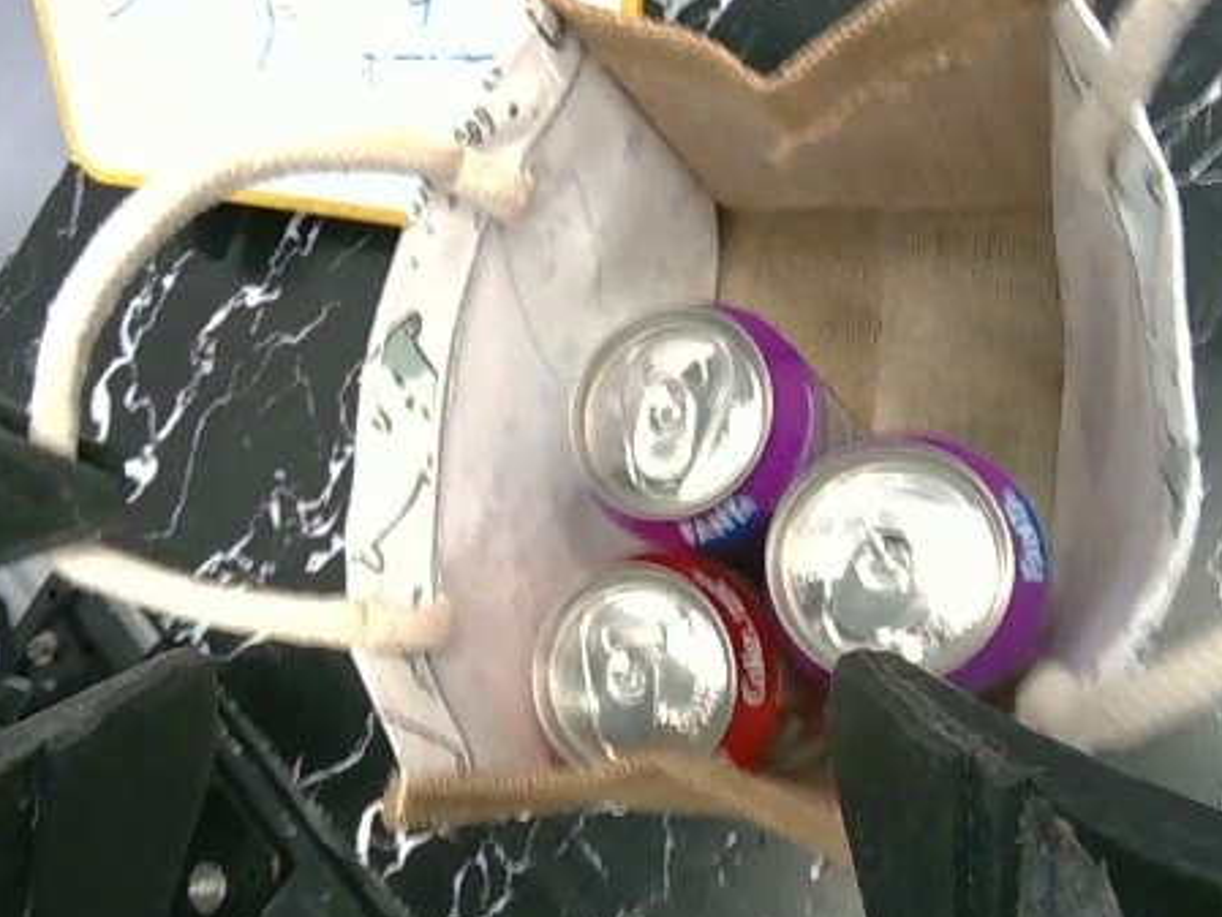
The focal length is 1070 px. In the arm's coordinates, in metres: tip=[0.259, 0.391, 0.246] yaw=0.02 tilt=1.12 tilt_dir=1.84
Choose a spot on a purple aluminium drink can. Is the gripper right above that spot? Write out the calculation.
Purple aluminium drink can: at (703, 414)
Spot straight below the gripper: (764, 696)
Gap right in the image ~ -0.011 m
Gap up in the image ~ 0.068 m
Image right, in the arm's axes = (cos(yaw), sin(yaw)) = (cos(0.02), sin(0.02)) = (1.000, 0.020)
Image up, in the arm's axes = (-sin(yaw), cos(yaw)) = (-0.020, 1.000)
Move = gap right * image right + gap up * image up = -0.011 * (1.000, 0.020) + 0.068 * (-0.020, 1.000) = (-0.012, 0.068) m
Goal = tip + move = (0.259, 0.391) + (-0.012, 0.068) = (0.247, 0.459) m
Length of the move = sqrt((-0.012)**2 + 0.068**2) = 0.069 m
Lined up (within 0.02 m)? 0.069 >= 0.02, so no
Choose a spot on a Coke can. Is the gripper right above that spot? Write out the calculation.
Coke can: at (654, 659)
Spot straight below the gripper: (764, 696)
Gap right in the image ~ -0.026 m
Gap up in the image ~ 0.010 m
Image right, in the arm's axes = (cos(yaw), sin(yaw)) = (cos(0.02), sin(0.02)) = (1.000, 0.020)
Image up, in the arm's axes = (-sin(yaw), cos(yaw)) = (-0.020, 1.000)
Move = gap right * image right + gap up * image up = -0.026 * (1.000, 0.020) + 0.010 * (-0.020, 1.000) = (-0.026, 0.009) m
Goal = tip + move = (0.259, 0.391) + (-0.026, 0.009) = (0.233, 0.400) m
Length of the move = sqrt((-0.026)**2 + 0.009**2) = 0.028 m
Lined up (within 0.02 m)? 0.028 >= 0.02, so no
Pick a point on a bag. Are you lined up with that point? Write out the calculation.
Bag: at (940, 197)
Spot straight below the gripper: (764, 696)
Gap right in the image ~ 0.042 m
Gap up in the image ~ 0.144 m
Image right, in the arm's axes = (cos(yaw), sin(yaw)) = (cos(0.02), sin(0.02)) = (1.000, 0.020)
Image up, in the arm's axes = (-sin(yaw), cos(yaw)) = (-0.020, 1.000)
Move = gap right * image right + gap up * image up = 0.042 * (1.000, 0.020) + 0.144 * (-0.020, 1.000) = (0.039, 0.145) m
Goal = tip + move = (0.259, 0.391) + (0.039, 0.145) = (0.298, 0.536) m
Length of the move = sqrt(0.039**2 + 0.145**2) = 0.150 m
Lined up (within 0.02 m)? 0.150 >= 0.02, so no
